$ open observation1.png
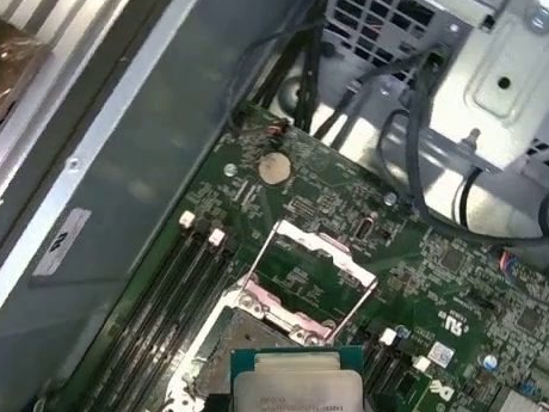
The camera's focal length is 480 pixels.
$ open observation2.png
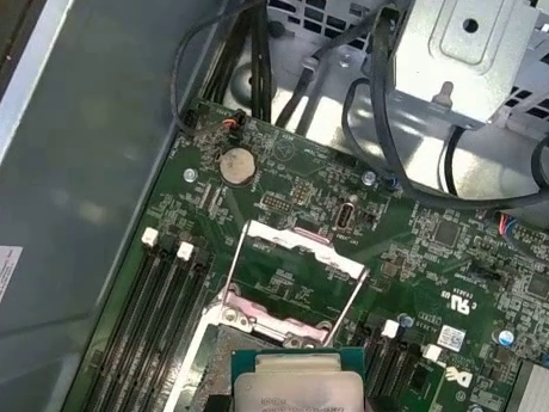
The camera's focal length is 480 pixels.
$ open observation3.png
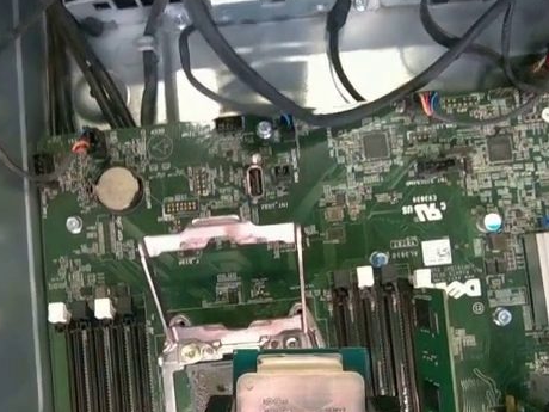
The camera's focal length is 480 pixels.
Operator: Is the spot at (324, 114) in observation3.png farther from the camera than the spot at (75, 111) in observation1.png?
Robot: yes
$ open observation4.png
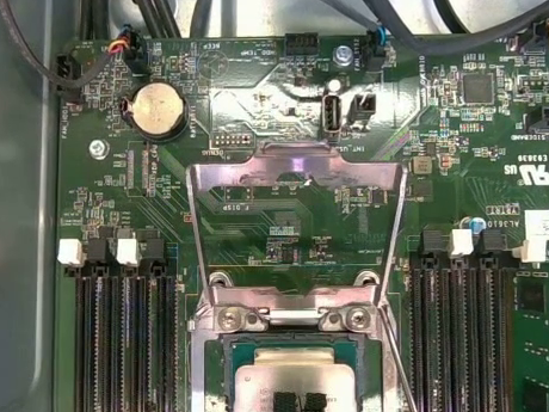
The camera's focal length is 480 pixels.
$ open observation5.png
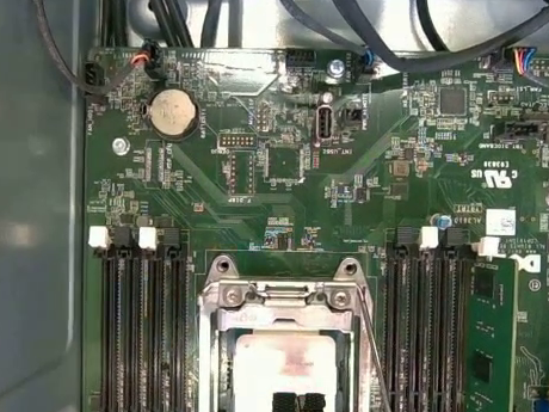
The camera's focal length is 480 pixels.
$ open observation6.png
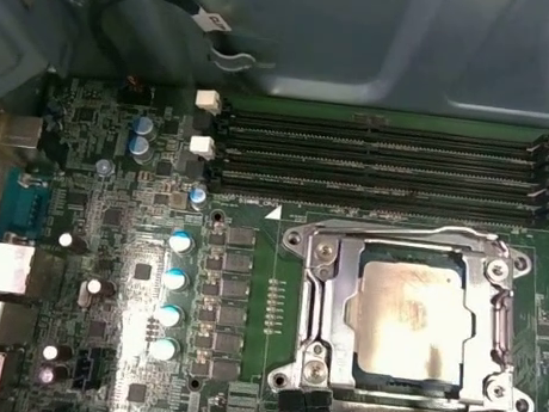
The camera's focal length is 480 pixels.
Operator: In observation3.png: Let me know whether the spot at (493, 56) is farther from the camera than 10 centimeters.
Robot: yes
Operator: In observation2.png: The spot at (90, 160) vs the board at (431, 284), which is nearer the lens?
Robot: the spot at (90, 160)
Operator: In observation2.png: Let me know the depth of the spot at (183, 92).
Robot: ~26.6 centimeters
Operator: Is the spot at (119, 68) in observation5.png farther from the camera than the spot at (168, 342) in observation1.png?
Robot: no
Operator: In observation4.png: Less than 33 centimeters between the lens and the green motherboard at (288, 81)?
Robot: yes
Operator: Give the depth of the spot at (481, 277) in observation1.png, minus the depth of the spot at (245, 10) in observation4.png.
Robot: 8.3 centimeters
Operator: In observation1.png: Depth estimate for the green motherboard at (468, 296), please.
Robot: ~28.6 centimeters
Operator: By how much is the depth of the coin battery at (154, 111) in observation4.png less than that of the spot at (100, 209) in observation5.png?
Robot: 3.0 centimeters
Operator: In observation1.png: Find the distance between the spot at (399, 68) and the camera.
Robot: ~29.0 centimeters
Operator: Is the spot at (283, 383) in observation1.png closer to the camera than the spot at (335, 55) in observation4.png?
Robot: yes
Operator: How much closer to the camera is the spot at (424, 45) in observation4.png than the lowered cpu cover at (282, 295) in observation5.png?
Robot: 2.9 centimeters
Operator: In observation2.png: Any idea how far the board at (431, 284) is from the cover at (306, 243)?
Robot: ~7.3 centimeters
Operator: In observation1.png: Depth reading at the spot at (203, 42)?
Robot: ~19.1 centimeters
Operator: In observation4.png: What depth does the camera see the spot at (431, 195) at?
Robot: ~18.0 centimeters
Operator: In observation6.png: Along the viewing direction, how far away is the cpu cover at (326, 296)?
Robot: ~18.3 centimeters
